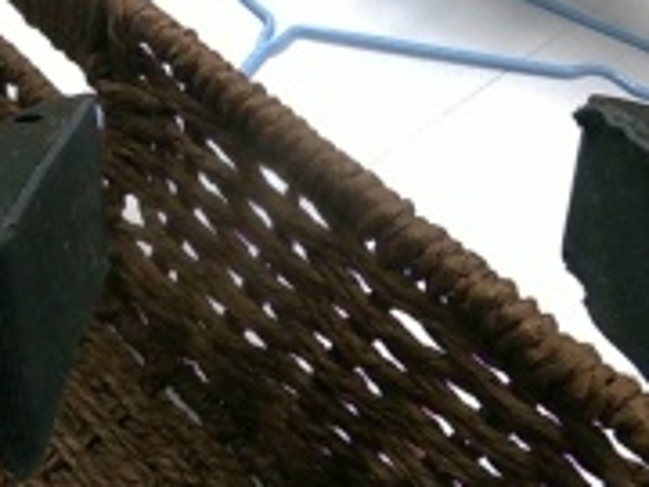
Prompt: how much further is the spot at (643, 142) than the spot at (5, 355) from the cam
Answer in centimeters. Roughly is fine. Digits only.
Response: 2

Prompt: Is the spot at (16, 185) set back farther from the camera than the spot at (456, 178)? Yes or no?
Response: no

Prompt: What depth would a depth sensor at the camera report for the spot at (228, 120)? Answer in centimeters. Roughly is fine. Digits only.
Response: 16

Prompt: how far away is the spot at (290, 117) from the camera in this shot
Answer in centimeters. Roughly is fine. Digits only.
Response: 15

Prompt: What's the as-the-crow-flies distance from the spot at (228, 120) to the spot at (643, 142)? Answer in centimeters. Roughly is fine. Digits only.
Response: 8

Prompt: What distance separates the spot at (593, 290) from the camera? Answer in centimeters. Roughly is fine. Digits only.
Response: 11

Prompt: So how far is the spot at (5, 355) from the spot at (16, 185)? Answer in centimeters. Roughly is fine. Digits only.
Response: 2

